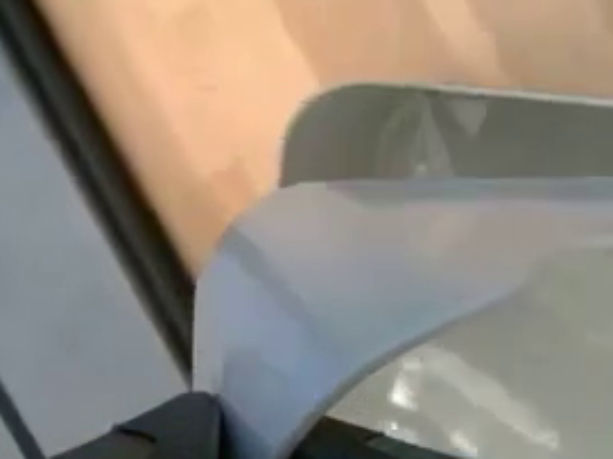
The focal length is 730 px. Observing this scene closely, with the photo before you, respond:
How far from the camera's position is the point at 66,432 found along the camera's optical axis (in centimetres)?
144.5

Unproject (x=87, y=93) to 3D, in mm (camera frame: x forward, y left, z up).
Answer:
(364, 111, 69)

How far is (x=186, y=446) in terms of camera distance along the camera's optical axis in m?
0.072

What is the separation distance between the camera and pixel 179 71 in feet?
1.125

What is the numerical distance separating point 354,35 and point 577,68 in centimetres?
8.2

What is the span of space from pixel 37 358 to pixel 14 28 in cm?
120.1

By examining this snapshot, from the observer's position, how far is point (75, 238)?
1318 millimetres

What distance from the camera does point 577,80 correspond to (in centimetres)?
28.6

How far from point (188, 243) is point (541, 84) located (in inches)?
6.61

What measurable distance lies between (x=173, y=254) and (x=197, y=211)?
0.085 feet

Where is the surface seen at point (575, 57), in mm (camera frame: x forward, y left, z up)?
(284, -91, 59)

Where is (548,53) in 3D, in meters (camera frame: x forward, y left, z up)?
(0.288, -0.083, 0.061)

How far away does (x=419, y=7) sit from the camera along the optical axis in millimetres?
300

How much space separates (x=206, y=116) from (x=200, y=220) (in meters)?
0.050

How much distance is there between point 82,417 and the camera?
1.415 meters

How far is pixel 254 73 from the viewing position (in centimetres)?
33.1

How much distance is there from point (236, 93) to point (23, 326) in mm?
1241

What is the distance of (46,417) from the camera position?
4.783ft
